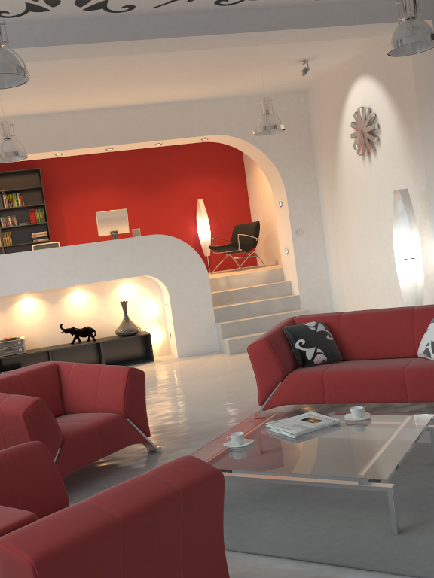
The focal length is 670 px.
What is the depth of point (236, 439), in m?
3.829
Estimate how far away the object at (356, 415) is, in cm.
406.2
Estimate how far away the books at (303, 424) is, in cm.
405.9
